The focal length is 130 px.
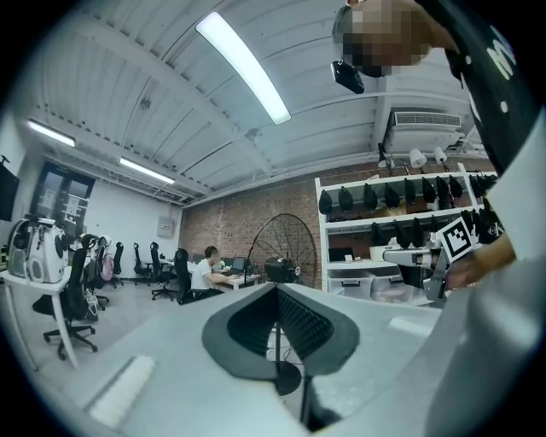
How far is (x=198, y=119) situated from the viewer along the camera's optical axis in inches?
53.09

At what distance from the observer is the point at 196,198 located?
3.475 metres

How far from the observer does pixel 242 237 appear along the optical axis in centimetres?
248.4

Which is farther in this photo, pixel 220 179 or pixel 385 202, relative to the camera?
pixel 220 179

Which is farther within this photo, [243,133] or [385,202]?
[243,133]

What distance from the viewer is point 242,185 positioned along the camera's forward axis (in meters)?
2.604

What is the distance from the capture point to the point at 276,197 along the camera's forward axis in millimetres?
2337

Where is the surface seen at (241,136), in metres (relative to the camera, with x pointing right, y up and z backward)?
(-0.475, 1.180, -1.616)

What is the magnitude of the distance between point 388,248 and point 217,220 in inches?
124.45

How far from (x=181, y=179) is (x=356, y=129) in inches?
141.80

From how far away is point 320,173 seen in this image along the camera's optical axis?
2.061 meters

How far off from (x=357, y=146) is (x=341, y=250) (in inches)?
70.24

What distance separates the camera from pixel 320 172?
206.1 centimetres

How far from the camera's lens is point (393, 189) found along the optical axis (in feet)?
3.561

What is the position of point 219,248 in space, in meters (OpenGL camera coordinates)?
(-1.245, -0.677, -2.708)

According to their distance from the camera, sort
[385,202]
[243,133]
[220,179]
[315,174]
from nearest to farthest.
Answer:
[385,202], [243,133], [315,174], [220,179]

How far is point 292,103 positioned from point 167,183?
3.313 metres

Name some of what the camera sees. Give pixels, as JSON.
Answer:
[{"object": "fan", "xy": [286, 241]}]
